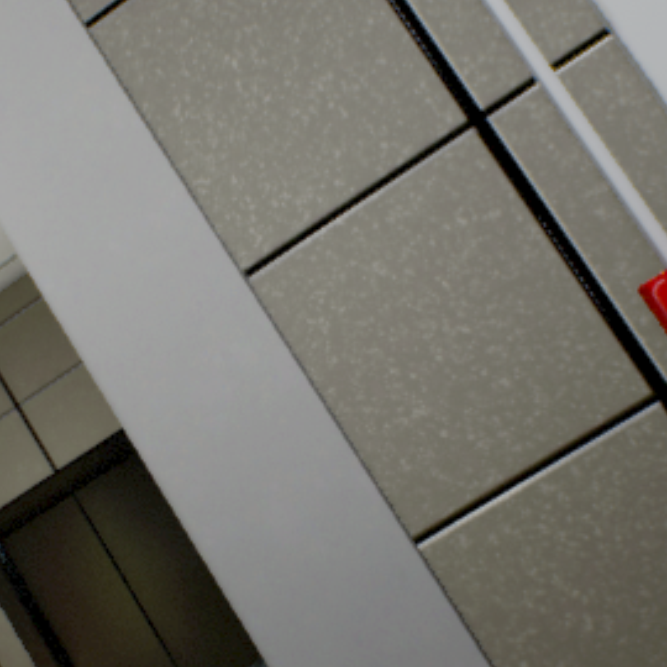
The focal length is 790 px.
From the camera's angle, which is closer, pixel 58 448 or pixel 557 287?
pixel 557 287

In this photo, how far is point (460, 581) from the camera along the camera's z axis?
121cm

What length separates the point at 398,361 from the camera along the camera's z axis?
1.25 meters

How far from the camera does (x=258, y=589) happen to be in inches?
47.1

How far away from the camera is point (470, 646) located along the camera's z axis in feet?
3.84

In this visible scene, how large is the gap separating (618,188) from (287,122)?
1.68 ft

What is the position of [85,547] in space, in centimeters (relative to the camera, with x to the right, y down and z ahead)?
(-161, 138, 484)

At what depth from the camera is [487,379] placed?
1.24 m

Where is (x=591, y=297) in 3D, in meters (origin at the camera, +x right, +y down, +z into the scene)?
(0.38, -0.05, 1.25)

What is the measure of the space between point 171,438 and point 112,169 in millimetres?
446

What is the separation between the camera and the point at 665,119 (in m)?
1.28

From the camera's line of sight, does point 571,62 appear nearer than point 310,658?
No

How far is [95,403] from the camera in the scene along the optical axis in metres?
4.83

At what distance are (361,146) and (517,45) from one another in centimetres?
27

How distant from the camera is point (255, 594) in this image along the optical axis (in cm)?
119

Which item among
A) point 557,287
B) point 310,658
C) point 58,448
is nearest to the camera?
point 310,658

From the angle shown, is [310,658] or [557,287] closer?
[310,658]

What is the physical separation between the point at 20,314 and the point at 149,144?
4017 mm

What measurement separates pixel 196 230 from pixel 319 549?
1.77 ft

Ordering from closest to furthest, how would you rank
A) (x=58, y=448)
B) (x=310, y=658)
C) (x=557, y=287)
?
(x=310, y=658), (x=557, y=287), (x=58, y=448)

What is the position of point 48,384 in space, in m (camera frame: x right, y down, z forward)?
(-1.82, 0.33, 4.86)

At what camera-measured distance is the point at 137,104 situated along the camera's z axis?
4.36ft

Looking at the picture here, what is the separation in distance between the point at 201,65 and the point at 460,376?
25.8 inches
